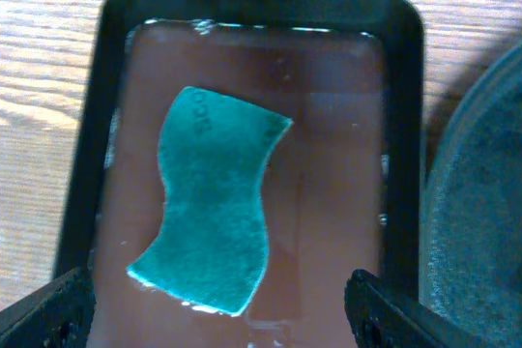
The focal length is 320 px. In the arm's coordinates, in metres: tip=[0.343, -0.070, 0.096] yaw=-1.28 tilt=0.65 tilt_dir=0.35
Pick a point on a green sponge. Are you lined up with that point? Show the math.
Green sponge: at (201, 262)
Going straight down, the gripper lands at: (223, 263)
Gap right in the image ≈ -0.011 m
Gap up in the image ≈ 0.000 m
Image right, in the arm's axes = (cos(yaw), sin(yaw)) = (cos(-1.28), sin(-1.28)) = (0.287, -0.958)
Image up, in the arm's axes = (-sin(yaw), cos(yaw)) = (0.958, 0.287)
Move = gap right × image right + gap up × image up = -0.011 × (0.287, -0.958) + 0.000 × (0.958, 0.287) = (-0.003, 0.011) m
Goal = tip + move = (0.343, -0.070) + (-0.003, 0.011) = (0.340, -0.059) m
Length of the move = √((-0.003)² + 0.011²) = 0.011 m
Lined up (within 0.02 m)? 0.011 < 0.02, so yes
